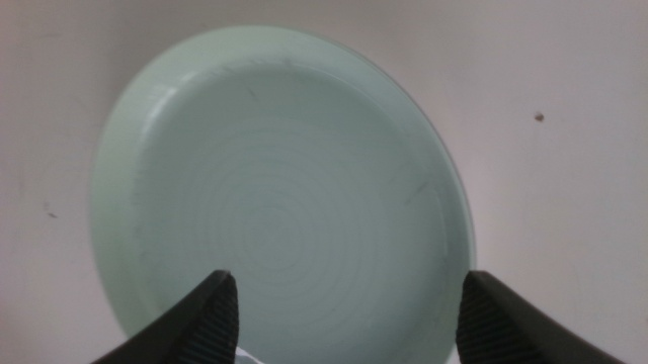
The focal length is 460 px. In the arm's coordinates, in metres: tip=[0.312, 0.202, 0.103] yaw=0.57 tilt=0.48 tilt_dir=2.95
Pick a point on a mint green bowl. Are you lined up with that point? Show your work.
Mint green bowl: at (275, 178)
Going straight down, the gripper lands at: (401, 258)
Offset right in the image ≈ -0.056 m
Offset up in the image ≈ 0.033 m
Image right, in the arm's axes = (cos(yaw), sin(yaw)) = (cos(0.57), sin(0.57)) = (0.842, 0.540)
Image up, in the arm's axes = (-sin(yaw), cos(yaw)) = (-0.540, 0.842)
Move = offset right · image right + offset up · image up = -0.056 · (0.842, 0.540) + 0.033 · (-0.540, 0.842) = (-0.065, -0.002) m
New position = tip + move = (0.312, 0.202) + (-0.065, -0.002) = (0.247, 0.200) m
Length of the move = √((-0.065)² + (-0.002)²) = 0.065 m
Lined up (within 0.02 m)? 0.065 ≥ 0.02, so no
